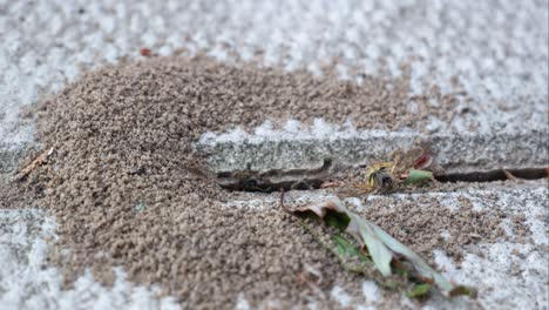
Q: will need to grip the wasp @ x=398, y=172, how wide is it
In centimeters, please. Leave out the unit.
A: 0.7
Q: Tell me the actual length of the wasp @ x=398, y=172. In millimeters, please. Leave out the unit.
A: 16
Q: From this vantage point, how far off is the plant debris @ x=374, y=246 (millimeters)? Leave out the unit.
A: 179
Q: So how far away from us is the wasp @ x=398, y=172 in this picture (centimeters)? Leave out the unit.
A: 20.5
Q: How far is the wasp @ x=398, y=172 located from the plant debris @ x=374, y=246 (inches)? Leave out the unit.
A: 1.2
